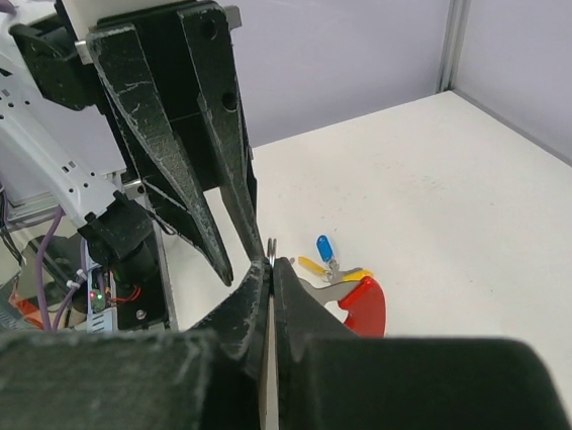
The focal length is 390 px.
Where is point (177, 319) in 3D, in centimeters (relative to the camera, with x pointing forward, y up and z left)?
(54.4, -14.6, 15.2)

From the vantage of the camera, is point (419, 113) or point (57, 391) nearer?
point (57, 391)

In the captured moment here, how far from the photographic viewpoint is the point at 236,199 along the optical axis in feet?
0.589

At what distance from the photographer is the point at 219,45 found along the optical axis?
177mm

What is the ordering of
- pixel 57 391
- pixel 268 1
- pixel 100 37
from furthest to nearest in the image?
pixel 268 1 > pixel 100 37 > pixel 57 391

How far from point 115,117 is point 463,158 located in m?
0.686

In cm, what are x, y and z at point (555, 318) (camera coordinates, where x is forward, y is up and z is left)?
(48.7, -12.7, -33.2)

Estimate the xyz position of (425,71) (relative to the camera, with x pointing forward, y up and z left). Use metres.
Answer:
(0.930, 0.337, -0.328)

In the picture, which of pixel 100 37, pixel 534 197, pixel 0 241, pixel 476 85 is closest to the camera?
pixel 100 37

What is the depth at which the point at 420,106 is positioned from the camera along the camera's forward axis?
87.6 cm

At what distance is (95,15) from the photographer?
16.5cm

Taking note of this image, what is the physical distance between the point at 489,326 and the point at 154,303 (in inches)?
17.64

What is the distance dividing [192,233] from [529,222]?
1.929ft

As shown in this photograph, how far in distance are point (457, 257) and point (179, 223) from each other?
0.481 m

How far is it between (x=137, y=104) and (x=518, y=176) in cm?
69.0

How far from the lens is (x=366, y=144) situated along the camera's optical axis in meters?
0.796

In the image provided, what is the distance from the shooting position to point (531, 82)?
2.450 feet

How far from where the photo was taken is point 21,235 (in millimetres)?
780

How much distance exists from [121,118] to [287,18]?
2.183ft

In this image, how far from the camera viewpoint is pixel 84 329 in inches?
22.14

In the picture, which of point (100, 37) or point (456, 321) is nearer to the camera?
point (100, 37)

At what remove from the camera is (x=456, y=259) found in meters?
0.567

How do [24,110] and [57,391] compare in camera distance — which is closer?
[57,391]
